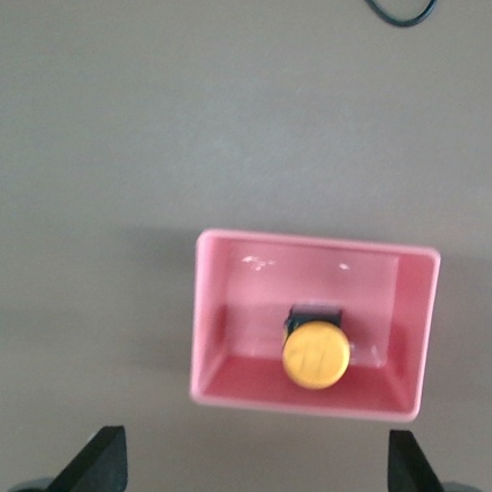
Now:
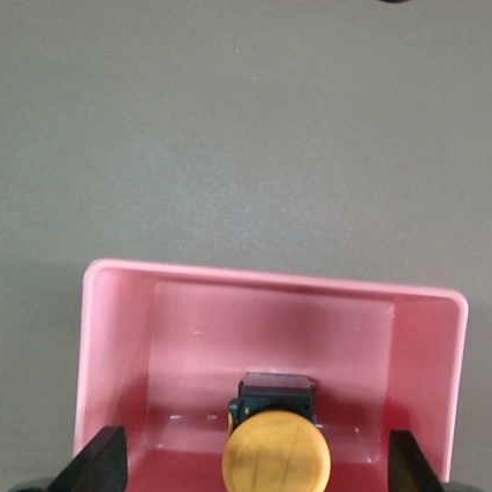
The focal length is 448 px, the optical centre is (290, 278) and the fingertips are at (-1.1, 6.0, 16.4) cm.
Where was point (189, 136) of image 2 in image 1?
[251, 134]
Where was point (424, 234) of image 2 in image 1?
[422, 205]
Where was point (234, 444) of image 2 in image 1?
[290, 342]
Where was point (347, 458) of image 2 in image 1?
[363, 361]
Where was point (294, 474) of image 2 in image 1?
[327, 359]
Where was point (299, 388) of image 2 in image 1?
[329, 314]
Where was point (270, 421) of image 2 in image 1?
[312, 328]
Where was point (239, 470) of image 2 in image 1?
[293, 358]
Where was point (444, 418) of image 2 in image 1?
[422, 335]
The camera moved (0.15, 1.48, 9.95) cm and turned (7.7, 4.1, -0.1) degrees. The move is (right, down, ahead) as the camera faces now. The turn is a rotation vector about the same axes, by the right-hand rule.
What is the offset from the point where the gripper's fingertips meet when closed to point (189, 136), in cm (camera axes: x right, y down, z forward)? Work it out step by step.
In image 1: (251, 134)
Lens distortion: small
With the camera's turn undone = (251, 134) rotated by (-7.7, -4.1, 0.1) degrees = (220, 197)
Disparity in y = 197 - 136 = 61 px
Pixels from centre = 197 - 278 = -81 px
Depth = (focal length · move down - pixels from centre · move ahead) / disparity = (448 · 1.48 - (-81) · 9.95) / 61 = (663.04 - (-805.95)) / 61 = 1468.99 / 61 = 24.1 cm
Right of the camera = (x - centre x) · depth / focal length = (189 - 290) · 24.1 / 448 = -5.4 cm
Down from the camera = (y - centre y) · depth / focal length = (136 - 278) · 24.1 / 448 = -7.6 cm
Offset = (right, down, depth) - fingertips = (-5.4, -7.6, 24.1) - (-1.1, 6.0, 16.4) = (-4.3, -13.6, 7.7) cm
Is that point where the fingertips would close? no
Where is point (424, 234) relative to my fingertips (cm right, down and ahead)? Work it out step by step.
In image 1: (422, 205)
Lens distortion: small
With the camera's turn undone = (422, 205) rotated by (-7.7, -4.1, 0.1) degrees = (386, 267)
Disparity in x = 386 - 424 = -38 px
Pixels from centre = 386 - 290 = 96 px
Depth = (focal length · move right - pixels from centre · move ahead) / disparity = (448 · 0.15 - 96 · 9.95) / (-38) = (67.2 - 955.2) / (-38) = -888 / (-38) = 23.4 cm
Right of the camera = (x - centre x) · depth / focal length = (424 - 290) · 23.4 / 448 = 7.0 cm
Down from the camera = (y - centre y) · depth / focal length = (234 - 278) · 23.4 / 448 = -2.3 cm
Offset = (right, down, depth) - fingertips = (7.0, -2.3, 23.4) - (-1.1, 6.0, 16.4) = (8.1, -8.3, 7.0) cm
Is that point where the fingertips would close? no
